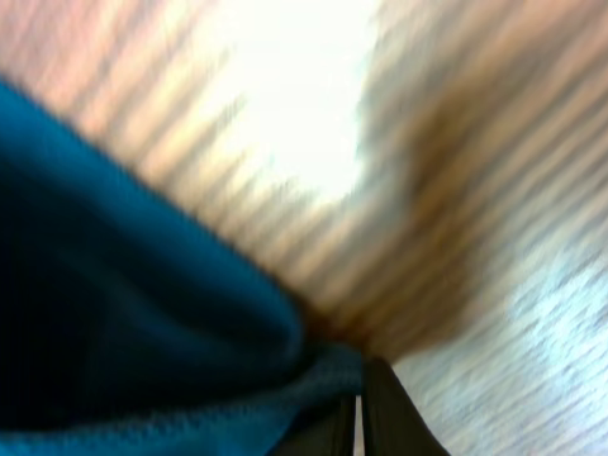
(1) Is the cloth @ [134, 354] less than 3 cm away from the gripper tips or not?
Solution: No.
